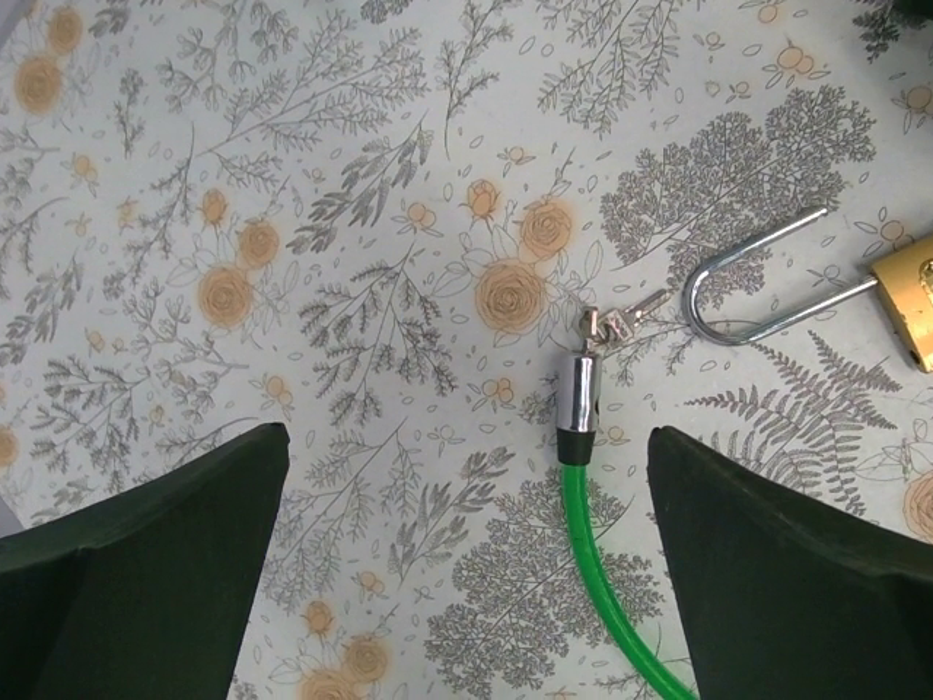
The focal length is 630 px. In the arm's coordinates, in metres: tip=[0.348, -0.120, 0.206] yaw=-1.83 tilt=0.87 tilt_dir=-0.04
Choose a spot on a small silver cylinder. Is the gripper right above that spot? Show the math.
Small silver cylinder: pixel (583, 365)
Where the gripper would land: (559, 383)
Gap right in the image ≈ 0.013 m
Gap up in the image ≈ 0.010 m
Image right, in the arm's axes = (cos(yaw), sin(yaw)) = (cos(-1.83), sin(-1.83)) = (-0.256, -0.967)
Image up, in the arm's axes = (-sin(yaw), cos(yaw)) = (0.967, -0.256)
Move = gap right × image right + gap up × image up = 0.013 × (-0.256, -0.967) + 0.010 × (0.967, -0.256) = (0.006, -0.015) m
Goal = tip + move = (0.348, -0.120) + (0.006, -0.015) = (0.354, -0.135) m
Length of the move = √(0.006² + (-0.015)²) = 0.016 m
Lined up (within 0.02 m)? 0.016 < 0.02, so yes
